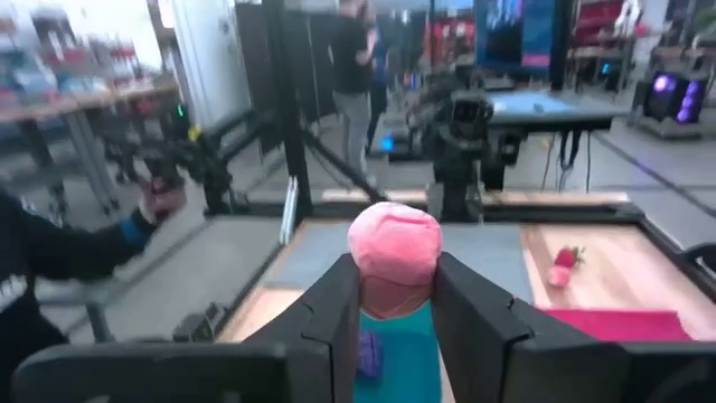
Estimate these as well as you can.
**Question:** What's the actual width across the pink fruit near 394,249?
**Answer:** 2.3 centimeters

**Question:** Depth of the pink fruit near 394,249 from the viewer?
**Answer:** 9.6 centimeters

